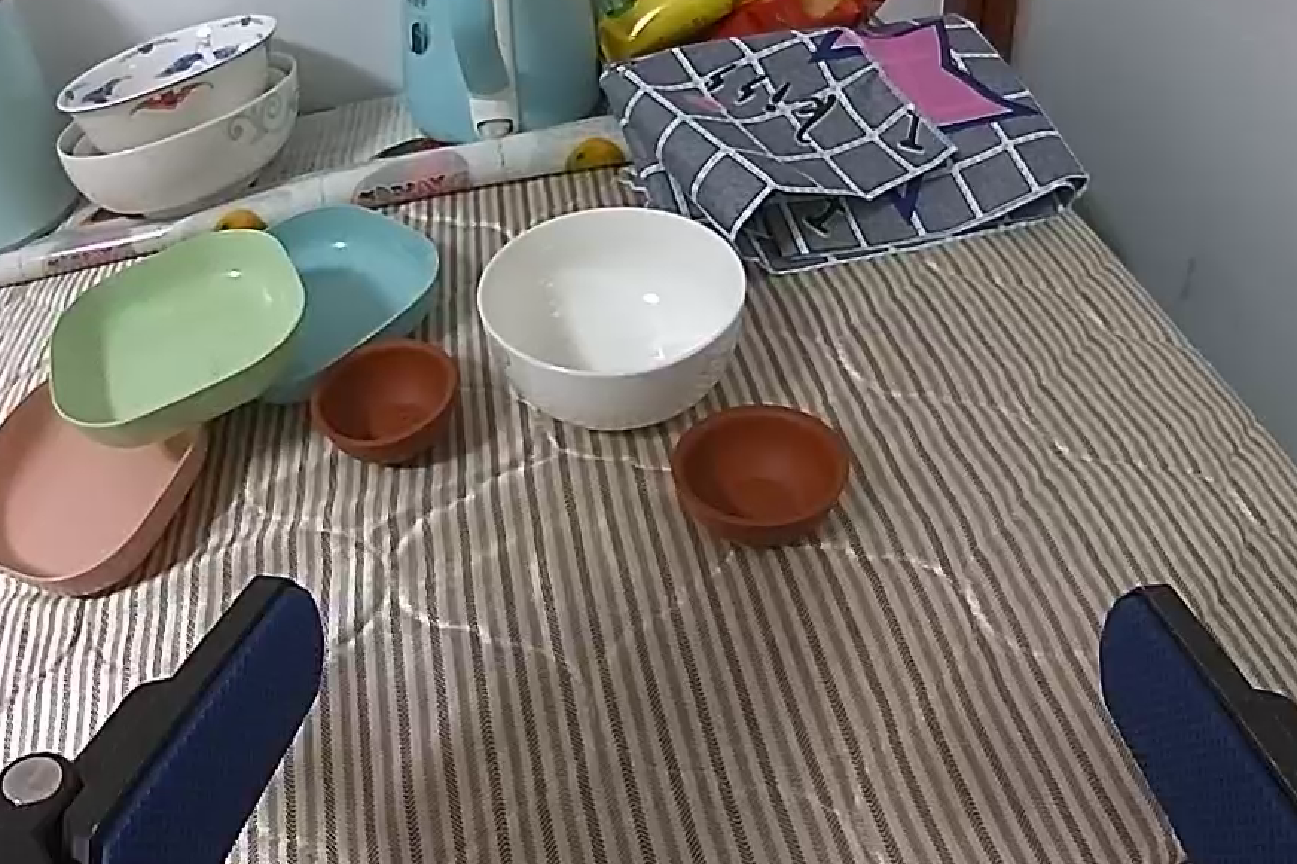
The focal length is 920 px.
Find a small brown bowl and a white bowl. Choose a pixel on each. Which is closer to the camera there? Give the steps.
Small brown bowl: at (756, 476), depth ≈ 38.6 cm
White bowl: at (616, 314), depth ≈ 45.4 cm
Comparison: 38.6 < 45.4
Closer: small brown bowl
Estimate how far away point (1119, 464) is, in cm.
39.9
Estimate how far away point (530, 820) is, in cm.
27.8
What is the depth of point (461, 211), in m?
0.572
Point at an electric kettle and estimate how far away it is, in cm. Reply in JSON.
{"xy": [500, 20], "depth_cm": 53.8}
